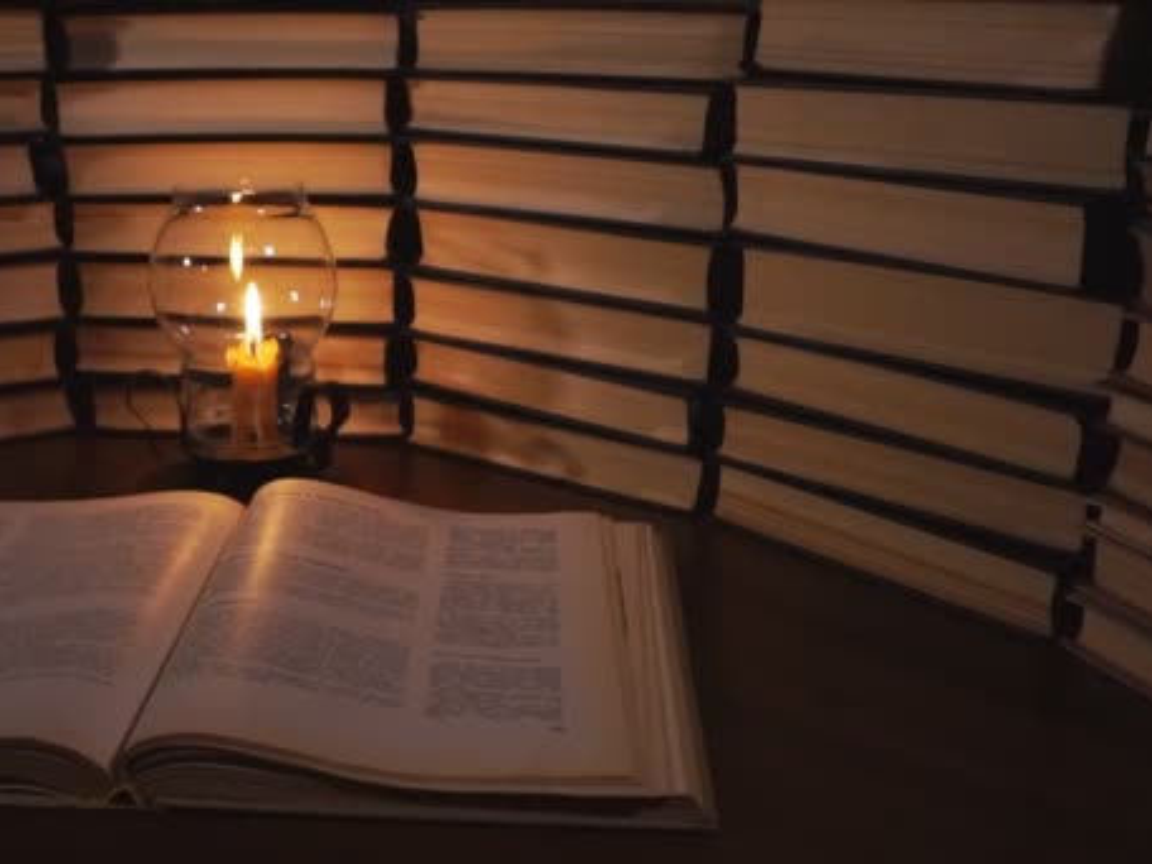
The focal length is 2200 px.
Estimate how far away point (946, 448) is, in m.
1.038
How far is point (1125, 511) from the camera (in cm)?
97.6
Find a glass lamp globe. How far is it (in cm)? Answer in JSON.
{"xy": [243, 317], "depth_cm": 121.6}
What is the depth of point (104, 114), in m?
1.199
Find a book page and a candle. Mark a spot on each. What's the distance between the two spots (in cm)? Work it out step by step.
Book page: at (405, 648), depth ≈ 95.0 cm
Candle: at (253, 377), depth ≈ 115.7 cm
Difference across the image ≈ 15.2 cm
Depth difference = 115.7 - 95.0 = 20.7 cm
Straight-line distance = sqrt(difference across the image^2 + depth difference^2) = sqrt(15.2^2 + 20.7^2) = 25.7 cm
